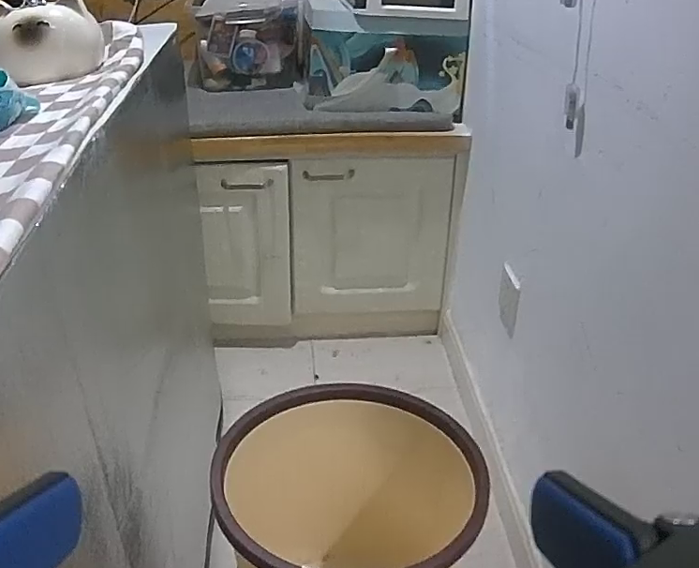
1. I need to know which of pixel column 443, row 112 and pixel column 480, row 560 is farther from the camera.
Looks like pixel column 443, row 112.
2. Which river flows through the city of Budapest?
The Danube
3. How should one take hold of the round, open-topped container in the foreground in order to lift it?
Grip its rim and keep it upright.
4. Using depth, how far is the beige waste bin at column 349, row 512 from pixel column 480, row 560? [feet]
Estimated: 1.5 feet.
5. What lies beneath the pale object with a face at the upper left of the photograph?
A checked cloth lies beneath it.
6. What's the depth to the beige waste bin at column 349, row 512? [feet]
The beige waste bin at column 349, row 512 sits about 2.6 feet away.
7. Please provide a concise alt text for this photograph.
A robot gripper's view of a narrow, white-tiled space between a grey panel and a pale wall, with cabinets at the far end.
